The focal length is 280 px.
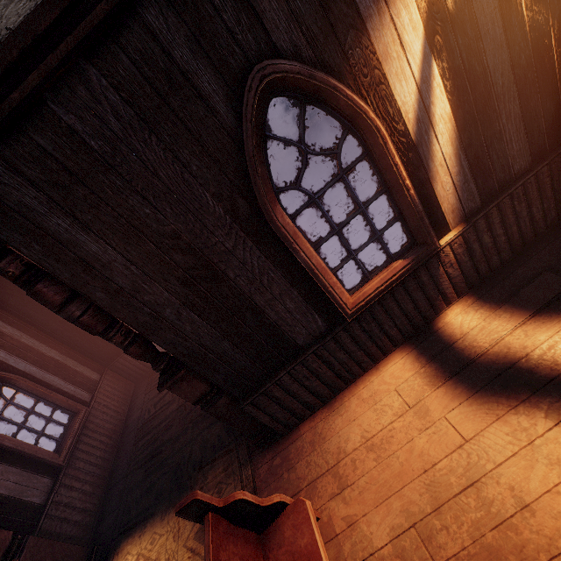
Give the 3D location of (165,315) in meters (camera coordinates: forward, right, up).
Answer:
(2.49, -1.02, -0.31)

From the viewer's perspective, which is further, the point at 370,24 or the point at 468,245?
the point at 468,245

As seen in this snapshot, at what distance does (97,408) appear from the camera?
6.01 metres

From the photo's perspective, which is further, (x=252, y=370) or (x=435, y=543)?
(x=252, y=370)

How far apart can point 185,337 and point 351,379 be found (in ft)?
6.64

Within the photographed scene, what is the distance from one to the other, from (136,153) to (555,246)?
414 centimetres

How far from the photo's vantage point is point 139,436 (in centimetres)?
549

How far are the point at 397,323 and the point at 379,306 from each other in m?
0.39

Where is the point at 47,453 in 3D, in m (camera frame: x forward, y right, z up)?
(4.69, -3.89, -2.89)

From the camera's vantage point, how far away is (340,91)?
79.7 inches

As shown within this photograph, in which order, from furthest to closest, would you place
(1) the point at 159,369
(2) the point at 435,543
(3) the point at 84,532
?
(3) the point at 84,532
(1) the point at 159,369
(2) the point at 435,543

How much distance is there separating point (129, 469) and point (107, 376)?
8.38ft

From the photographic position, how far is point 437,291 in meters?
3.15

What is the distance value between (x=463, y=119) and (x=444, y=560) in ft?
11.3

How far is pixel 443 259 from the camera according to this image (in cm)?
298

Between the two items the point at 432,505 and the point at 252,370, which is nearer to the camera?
the point at 432,505

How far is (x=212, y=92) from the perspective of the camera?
191 centimetres

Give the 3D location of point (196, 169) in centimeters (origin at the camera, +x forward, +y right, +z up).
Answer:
(207, -62, 82)

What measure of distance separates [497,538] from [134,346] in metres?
3.16

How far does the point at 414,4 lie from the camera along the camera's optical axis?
1.99 metres

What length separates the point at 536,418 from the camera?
2.22 metres

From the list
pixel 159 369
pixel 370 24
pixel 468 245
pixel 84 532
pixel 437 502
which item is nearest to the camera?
pixel 370 24

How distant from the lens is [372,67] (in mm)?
2086
